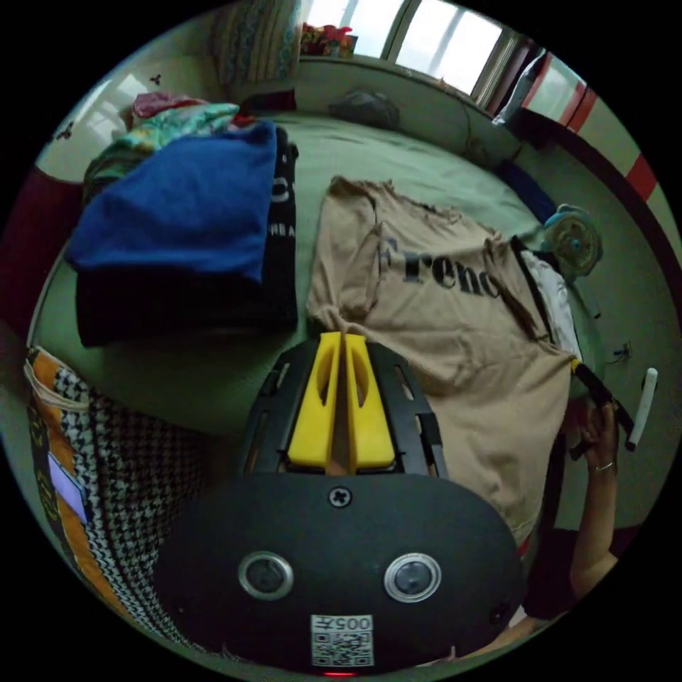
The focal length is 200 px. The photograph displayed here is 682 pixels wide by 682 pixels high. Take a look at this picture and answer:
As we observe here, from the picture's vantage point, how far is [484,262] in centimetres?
39.5

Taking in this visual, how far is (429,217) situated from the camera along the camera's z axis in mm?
414

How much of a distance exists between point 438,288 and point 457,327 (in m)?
0.08

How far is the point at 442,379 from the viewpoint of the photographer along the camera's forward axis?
0.29 meters

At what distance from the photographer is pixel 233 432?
25.2cm

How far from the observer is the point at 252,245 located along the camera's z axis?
216 millimetres

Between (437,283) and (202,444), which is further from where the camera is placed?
(202,444)

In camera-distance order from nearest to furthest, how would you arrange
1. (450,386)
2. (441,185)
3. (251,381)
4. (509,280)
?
1. (251,381)
2. (450,386)
3. (509,280)
4. (441,185)

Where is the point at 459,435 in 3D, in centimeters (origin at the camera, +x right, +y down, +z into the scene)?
(18.3, 14.0, 26.4)

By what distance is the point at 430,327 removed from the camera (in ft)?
1.01

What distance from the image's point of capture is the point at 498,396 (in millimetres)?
294

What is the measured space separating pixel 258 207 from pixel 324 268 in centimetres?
13.3

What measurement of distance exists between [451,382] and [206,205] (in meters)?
0.43

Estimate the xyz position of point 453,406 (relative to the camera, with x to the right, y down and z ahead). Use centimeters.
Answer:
(17.5, 9.5, 28.0)

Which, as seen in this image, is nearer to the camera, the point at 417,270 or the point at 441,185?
the point at 417,270

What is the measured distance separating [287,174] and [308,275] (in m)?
0.18

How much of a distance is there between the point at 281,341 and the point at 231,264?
12.0 cm

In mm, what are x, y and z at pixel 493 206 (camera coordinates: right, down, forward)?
(649, -602, 584)

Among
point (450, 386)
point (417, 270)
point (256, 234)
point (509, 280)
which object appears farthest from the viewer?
point (509, 280)

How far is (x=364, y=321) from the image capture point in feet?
0.97

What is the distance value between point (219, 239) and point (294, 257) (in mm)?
104

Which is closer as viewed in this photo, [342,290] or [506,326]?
[342,290]

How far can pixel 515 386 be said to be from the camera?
0.994 feet
